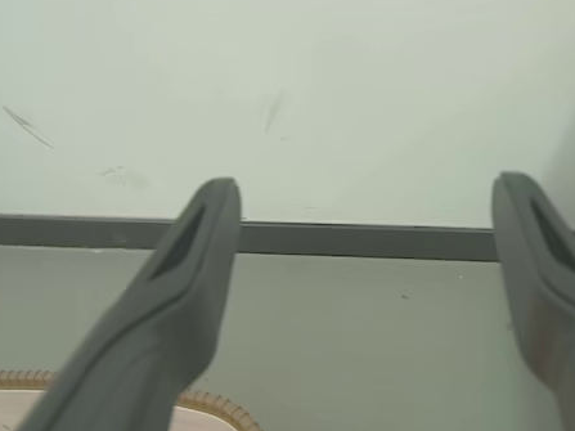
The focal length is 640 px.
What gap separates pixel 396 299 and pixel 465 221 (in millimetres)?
105

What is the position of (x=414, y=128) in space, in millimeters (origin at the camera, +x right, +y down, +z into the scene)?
(115, -78, 552)

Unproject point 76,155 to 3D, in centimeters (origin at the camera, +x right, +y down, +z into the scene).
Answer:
(-21.3, -6.3, 66.1)

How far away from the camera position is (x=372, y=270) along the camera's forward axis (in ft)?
2.21

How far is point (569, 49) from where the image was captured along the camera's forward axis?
46.5cm

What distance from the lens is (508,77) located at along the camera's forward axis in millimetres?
495

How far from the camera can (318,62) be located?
0.52 meters

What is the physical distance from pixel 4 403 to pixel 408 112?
38.2 cm

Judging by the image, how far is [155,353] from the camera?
7.8cm

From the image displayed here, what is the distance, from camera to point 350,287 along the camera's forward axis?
2.173 ft

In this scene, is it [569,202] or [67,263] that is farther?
[67,263]

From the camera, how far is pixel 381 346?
0.61 m

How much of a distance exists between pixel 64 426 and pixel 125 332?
0.01 m

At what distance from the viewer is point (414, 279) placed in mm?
658

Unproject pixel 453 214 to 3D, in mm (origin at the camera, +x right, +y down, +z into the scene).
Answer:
(167, -2, 620)

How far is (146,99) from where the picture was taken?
589 mm

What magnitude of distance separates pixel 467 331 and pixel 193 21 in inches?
14.96

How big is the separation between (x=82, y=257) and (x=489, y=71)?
49.8 centimetres

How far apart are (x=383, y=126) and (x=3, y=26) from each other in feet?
1.14

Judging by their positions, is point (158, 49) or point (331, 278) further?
point (331, 278)

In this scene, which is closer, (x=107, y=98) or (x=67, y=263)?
(x=107, y=98)
